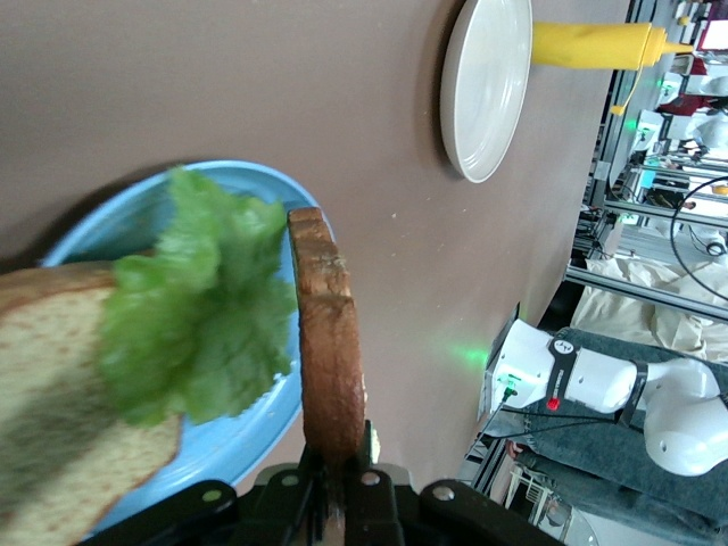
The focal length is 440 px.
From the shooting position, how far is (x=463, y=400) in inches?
31.99

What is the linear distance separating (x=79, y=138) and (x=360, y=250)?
22.8 cm

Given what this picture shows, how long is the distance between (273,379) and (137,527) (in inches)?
5.17

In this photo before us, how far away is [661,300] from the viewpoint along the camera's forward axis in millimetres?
1282

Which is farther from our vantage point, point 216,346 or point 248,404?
point 248,404

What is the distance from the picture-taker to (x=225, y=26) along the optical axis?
21.5 cm

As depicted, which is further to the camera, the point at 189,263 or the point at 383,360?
the point at 383,360

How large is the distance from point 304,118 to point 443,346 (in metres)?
0.423

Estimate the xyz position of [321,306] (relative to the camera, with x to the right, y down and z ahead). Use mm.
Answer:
(-14, 9, 136)

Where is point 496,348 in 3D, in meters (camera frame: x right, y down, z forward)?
(0.269, 0.147, 0.920)

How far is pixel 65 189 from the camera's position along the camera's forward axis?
0.177 metres

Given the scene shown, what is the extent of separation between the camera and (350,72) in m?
0.300

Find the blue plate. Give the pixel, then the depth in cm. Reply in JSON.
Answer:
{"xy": [267, 427], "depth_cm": 30.4}

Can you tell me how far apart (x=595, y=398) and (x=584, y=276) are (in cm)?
64.7

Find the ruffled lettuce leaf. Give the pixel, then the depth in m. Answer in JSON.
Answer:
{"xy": [206, 324], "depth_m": 0.184}

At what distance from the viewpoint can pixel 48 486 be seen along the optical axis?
0.494ft

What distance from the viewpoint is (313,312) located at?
136 millimetres

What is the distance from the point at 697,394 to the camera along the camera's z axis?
77.7 cm

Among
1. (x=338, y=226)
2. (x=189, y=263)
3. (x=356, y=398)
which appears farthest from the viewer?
(x=338, y=226)
